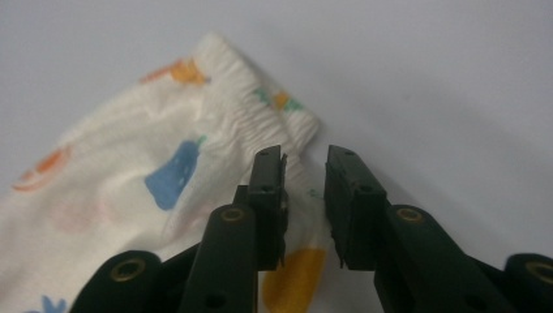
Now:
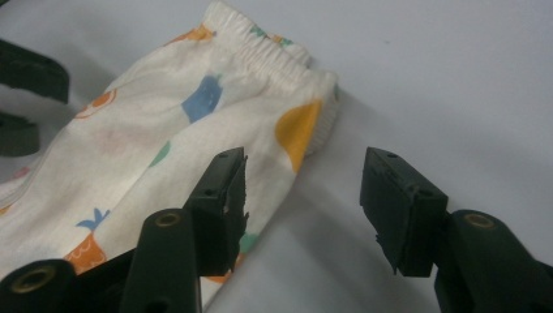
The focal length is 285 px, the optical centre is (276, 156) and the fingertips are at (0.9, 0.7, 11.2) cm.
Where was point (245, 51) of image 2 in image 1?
[240, 112]
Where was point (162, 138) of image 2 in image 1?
[129, 215]
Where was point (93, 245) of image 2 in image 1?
out of view
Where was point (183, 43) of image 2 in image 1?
[164, 84]
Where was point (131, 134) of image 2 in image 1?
[93, 206]
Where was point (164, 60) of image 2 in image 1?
[140, 102]
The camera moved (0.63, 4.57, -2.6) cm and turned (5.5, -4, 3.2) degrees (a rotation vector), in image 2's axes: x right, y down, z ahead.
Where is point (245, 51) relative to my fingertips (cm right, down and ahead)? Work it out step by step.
In image 1: (240, 112)
Lens distortion: small
With the camera's turn undone = (240, 112) rotated by (-5.5, 4, -3.2) degrees = (259, 141)
Shift in y = 141 − 51 = 90 px
Pixels from centre = 141 − 156 = -15 px
Depth = (focal length × move down − pixels from centre × move ahead) ÷ shift = (285 × 4.57 − (-15) × (-2.6)) ÷ 90 = (1302.45 − 39) ÷ 90 = 1263.45 ÷ 90 = 14.0 cm
Right of the camera = (x − centre x) × depth ÷ focal length = (245 − 276) × 14.0 ÷ 285 = -1.5 cm
Down from the camera = (y − centre y) × depth ÷ focal length = (51 − 156) × 14.0 ÷ 285 = -5.2 cm
Offset = (right, down, depth) − fingertips = (-1.5, -5.2, 14.0) − (0.9, 0.7, 11.2) = (-2.4, -5.9, 2.8) cm
Would the fingertips close on that exact spot? no
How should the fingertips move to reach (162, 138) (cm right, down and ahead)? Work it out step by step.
In image 1: (129, 215)
Lens distortion: small
With the camera's turn undone = (129, 215) rotated by (-5.5, 4, -3.2) degrees = (154, 249)
Shift in y = 249 − 138 = 111 px
Pixels from centre = 249 − 156 = 93 px
Depth = (focal length × move down − pixels from centre × move ahead) ÷ shift = (285 × 4.57 − 93 × (-2.6)) ÷ 111 = (1302.45 − (-241.8)) ÷ 111 = 1544.25 ÷ 111 = 13.9 cm
Right of the camera = (x − centre x) × depth ÷ focal length = (162 − 276) × 13.9 ÷ 285 = -5.6 cm
Down from the camera = (y − centre y) × depth ÷ focal length = (138 − 156) × 13.9 ÷ 285 = -0.9 cm
Offset = (right, down, depth) − fingertips = (-5.6, -0.9, 13.9) − (0.9, 0.7, 11.2) = (-6.5, -1.6, 2.7) cm
Would the fingertips close on that exact spot? no
